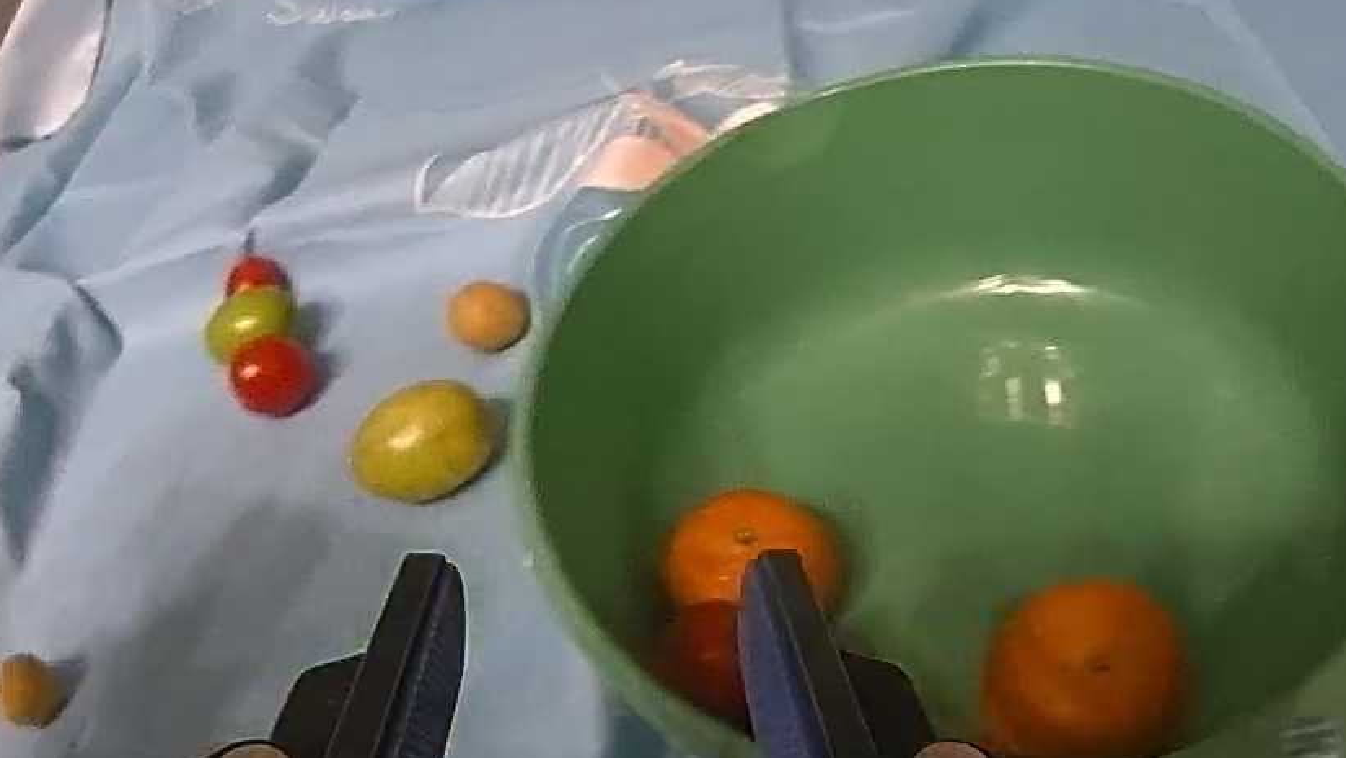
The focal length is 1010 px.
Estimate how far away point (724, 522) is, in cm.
23.5
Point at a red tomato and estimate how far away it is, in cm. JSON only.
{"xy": [274, 375], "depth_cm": 35.8}
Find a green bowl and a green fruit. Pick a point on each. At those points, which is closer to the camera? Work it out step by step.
Green bowl: at (1043, 325), depth ≈ 27.3 cm
Green fruit: at (429, 436), depth ≈ 30.1 cm
Depths: 27.3 < 30.1
Answer: green bowl
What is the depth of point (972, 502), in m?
0.25
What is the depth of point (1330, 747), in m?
0.11
